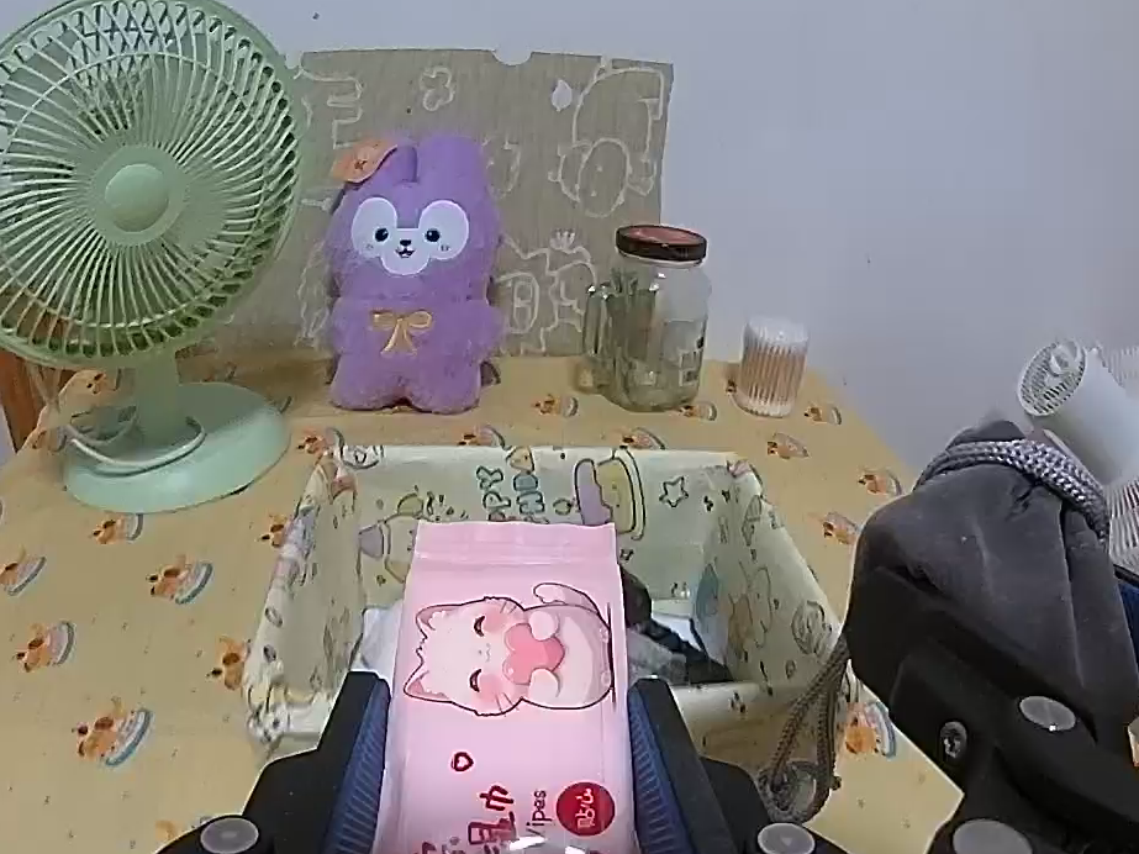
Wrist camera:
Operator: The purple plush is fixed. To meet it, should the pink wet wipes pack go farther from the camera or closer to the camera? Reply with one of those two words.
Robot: farther
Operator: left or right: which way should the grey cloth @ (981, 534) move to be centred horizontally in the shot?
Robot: left
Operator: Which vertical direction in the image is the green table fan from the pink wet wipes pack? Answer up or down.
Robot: up
